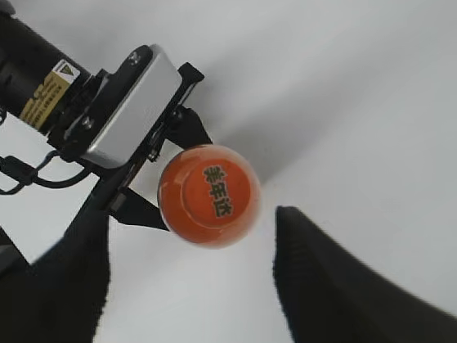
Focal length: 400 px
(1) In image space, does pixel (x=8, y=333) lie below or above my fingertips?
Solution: In the shot, pixel (x=8, y=333) is below the fingertips.
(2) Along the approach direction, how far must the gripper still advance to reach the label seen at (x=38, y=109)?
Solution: The axial distance from the jaws to the label seen at (x=38, y=109) is 16.0cm.
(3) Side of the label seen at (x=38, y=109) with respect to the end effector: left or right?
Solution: The label seen at (x=38, y=109) is positioned to the gripper's left.
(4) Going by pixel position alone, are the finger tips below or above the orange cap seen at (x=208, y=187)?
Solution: In the photo, the finger tips are below the orange cap seen at (x=208, y=187).
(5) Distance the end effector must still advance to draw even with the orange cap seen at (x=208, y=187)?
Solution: The approach-axis offset between the TCP and the orange cap seen at (x=208, y=187) is 5.0cm.
